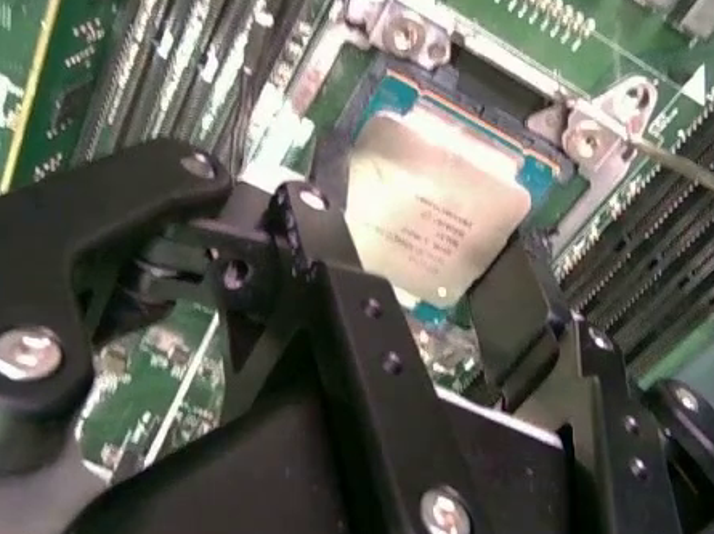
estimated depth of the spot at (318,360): 82 mm
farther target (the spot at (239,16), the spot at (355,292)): the spot at (239,16)
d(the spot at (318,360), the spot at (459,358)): 101 mm
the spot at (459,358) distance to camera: 177 mm
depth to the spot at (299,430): 72 mm
